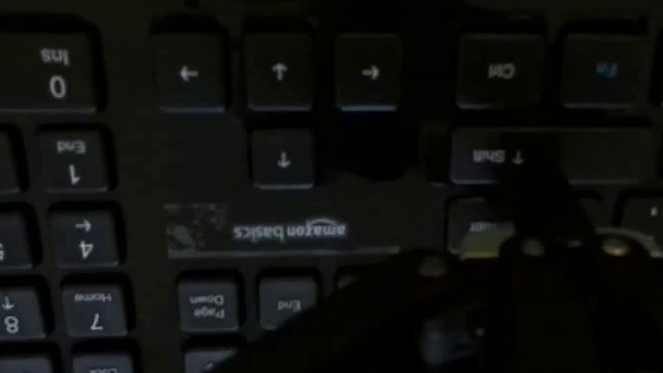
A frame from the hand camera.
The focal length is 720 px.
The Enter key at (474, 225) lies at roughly 17.5cm from the camera.
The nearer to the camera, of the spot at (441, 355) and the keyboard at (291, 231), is the spot at (441, 355).
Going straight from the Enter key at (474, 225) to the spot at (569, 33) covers 5.1cm.
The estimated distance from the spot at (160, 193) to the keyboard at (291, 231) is 3.2cm.
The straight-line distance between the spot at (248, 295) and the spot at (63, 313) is 4.5cm.
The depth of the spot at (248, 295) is 18.5cm.
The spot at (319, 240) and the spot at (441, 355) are 6.0cm apart.
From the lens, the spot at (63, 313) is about 18.6cm away.
